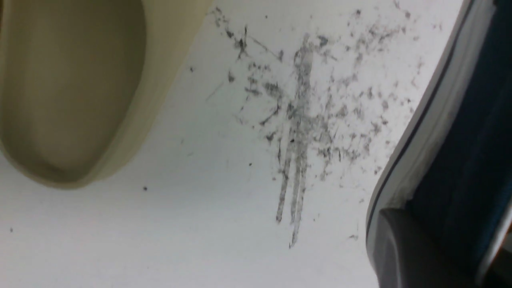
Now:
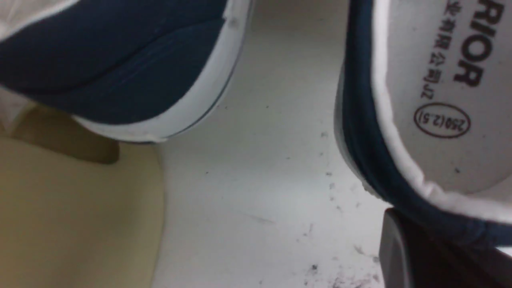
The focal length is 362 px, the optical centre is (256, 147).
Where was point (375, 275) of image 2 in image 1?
[400, 34]
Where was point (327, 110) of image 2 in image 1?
out of view
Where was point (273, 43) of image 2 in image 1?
out of view
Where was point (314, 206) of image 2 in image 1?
out of view
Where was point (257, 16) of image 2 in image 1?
out of view
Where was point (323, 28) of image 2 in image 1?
out of view
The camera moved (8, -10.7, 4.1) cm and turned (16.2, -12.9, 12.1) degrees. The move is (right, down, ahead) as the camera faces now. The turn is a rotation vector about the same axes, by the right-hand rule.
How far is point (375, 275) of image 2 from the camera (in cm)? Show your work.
Same point in image 1: (400, 34)
Lens distortion: small
Corrected for the turn = (400, 34) rotated by (-16.2, 12.9, -12.1) degrees = (474, 95)
Shift in y = 95 − 275 = -180 px
Pixels from centre = 95 − 147 = -52 px
Depth = (focal length × move down − pixels from centre × move ahead) ÷ shift = (362 × (-10.7) − (-52) × 4.1) ÷ (-180) = (-3873.4 − (-213.2)) ÷ (-180) = -3660.2 ÷ (-180) = 20.3 cm
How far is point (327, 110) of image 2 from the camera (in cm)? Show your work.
Same point in image 1: out of view, so can't triangulate
Depth by eye ≈ 21.8 cm
